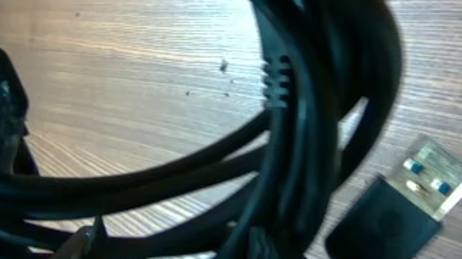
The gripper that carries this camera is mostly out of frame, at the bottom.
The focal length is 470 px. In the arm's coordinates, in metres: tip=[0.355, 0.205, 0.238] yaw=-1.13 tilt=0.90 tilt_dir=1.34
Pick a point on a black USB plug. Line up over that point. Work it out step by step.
Black USB plug: pixel (389, 225)
Spot straight below the gripper: (215, 238)
Error right in the image ≈ 0.029 m
Error up in the image ≈ 0.003 m
Image right, in the arm's axes = (cos(yaw), sin(yaw)) = (cos(-1.13), sin(-1.13)) = (0.427, -0.904)
Image up, in the arm's axes = (-sin(yaw), cos(yaw)) = (0.904, 0.427)
Move = error right · image right + error up · image up = 0.029 · (0.427, -0.904) + 0.003 · (0.904, 0.427) = (0.015, -0.025) m
Target = tip + move = (0.355, 0.205) + (0.015, -0.025) = (0.370, 0.180) m
Length of the move = √(0.015² + (-0.025)²) = 0.029 m
Lined up before moving (within 0.02 m)? 0.029 ≥ 0.02, so no
